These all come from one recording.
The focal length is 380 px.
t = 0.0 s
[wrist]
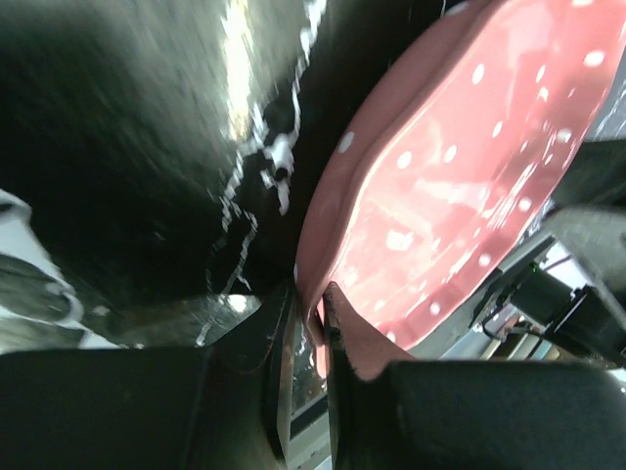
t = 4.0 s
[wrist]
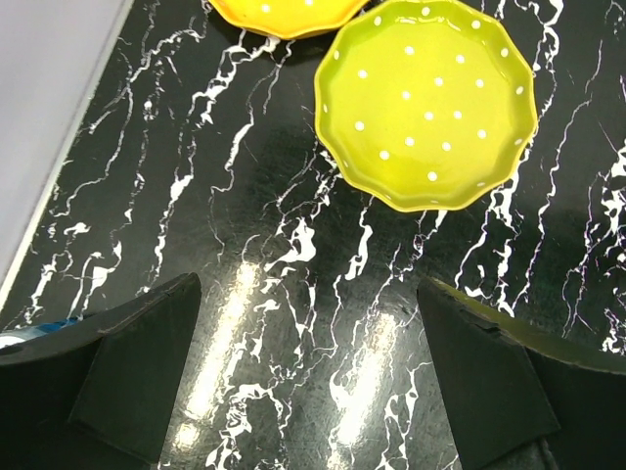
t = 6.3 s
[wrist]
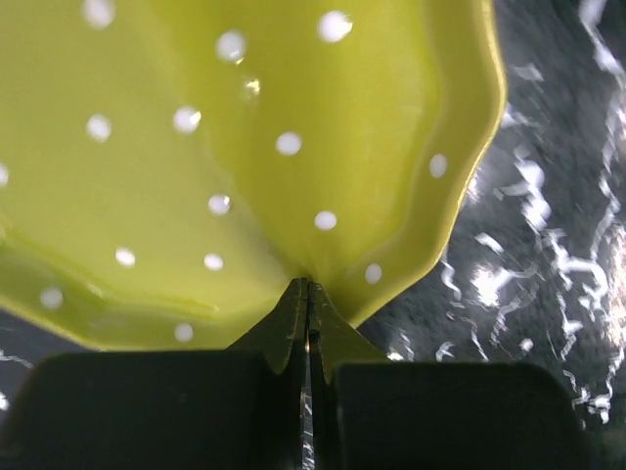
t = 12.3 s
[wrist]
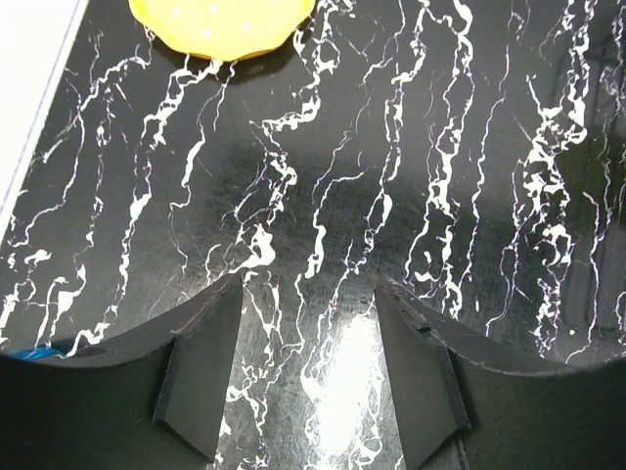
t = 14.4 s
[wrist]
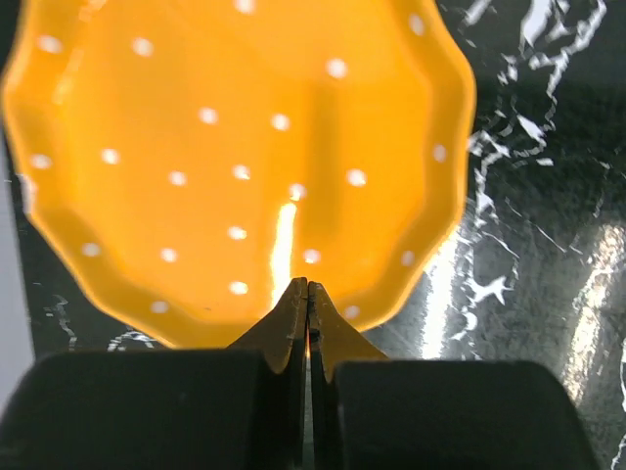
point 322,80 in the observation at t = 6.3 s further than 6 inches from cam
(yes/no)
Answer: no
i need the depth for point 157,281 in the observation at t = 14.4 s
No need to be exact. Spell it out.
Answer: seven inches
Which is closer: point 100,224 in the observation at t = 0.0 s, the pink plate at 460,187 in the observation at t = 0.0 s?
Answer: point 100,224 in the observation at t = 0.0 s
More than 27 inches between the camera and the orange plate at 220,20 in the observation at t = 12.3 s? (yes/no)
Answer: no
